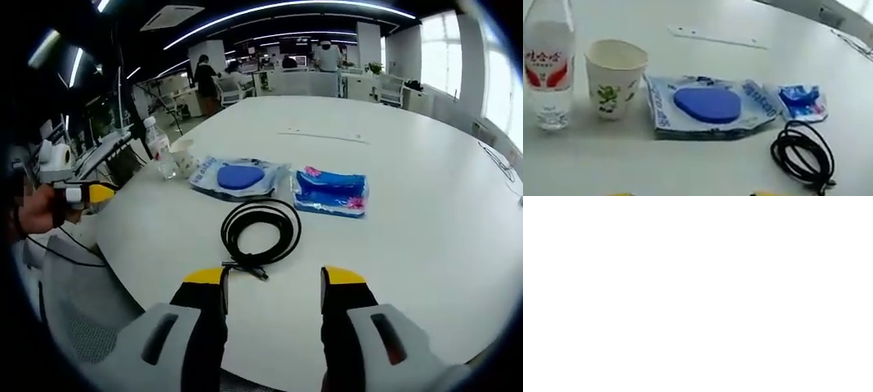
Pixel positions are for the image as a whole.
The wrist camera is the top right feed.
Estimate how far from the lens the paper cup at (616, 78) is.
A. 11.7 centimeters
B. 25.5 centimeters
B
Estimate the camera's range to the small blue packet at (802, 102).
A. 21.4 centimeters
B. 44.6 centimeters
B
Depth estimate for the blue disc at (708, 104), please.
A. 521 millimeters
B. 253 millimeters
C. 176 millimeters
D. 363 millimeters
D
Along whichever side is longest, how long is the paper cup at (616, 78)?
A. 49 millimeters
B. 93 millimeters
B
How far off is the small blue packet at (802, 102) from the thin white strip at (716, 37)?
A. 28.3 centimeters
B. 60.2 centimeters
A
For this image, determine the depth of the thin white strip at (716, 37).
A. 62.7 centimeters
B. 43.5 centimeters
A
